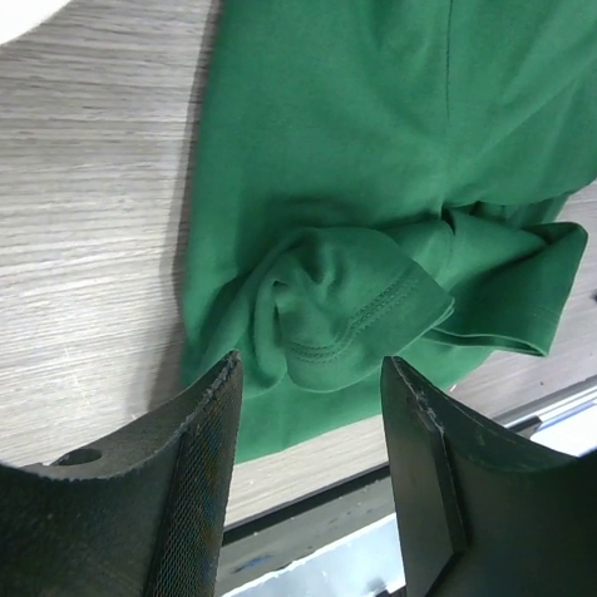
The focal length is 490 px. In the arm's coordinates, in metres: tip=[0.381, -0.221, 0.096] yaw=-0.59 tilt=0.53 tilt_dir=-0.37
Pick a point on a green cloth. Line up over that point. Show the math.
Green cloth: pixel (395, 144)
Spot straight below the gripper: (230, 241)
Error right in the picture ≈ 0.072 m
Error up in the picture ≈ 0.024 m
Picture right, in the arm's axes = (cos(yaw), sin(yaw)) = (cos(-0.59), sin(-0.59)) = (0.831, -0.556)
Picture up, in the arm's axes = (-sin(yaw), cos(yaw)) = (0.556, 0.831)
Move = error right × picture right + error up × picture up = 0.072 × (0.831, -0.556) + 0.024 × (0.556, 0.831) = (0.073, -0.020) m
New position = tip + move = (0.381, -0.221) + (0.073, -0.020) = (0.454, -0.241) m
Length of the move = √(0.073² + (-0.020)²) = 0.076 m
Lined up to begin with (within 0.02 m)? 0.076 ≥ 0.02, so no
